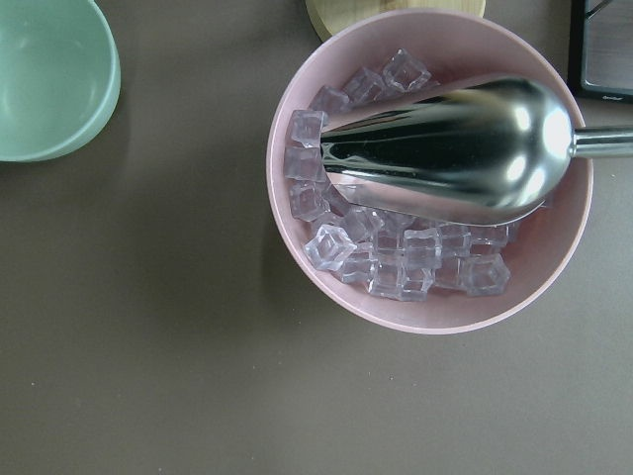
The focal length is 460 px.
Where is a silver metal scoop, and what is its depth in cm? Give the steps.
Pixel: (478, 153)
Opposite edges: (340, 192), (588, 128)
Size in the image = sqrt((588 - 340)**2 + (192 - 128)**2) = 256 px
True size ~ 14.9 cm
Distance = focal length * true size / size in the image = 460 * 14.9 / 256 = 26.8 cm
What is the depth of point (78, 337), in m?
0.35
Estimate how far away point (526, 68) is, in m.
0.29
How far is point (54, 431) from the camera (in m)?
0.34
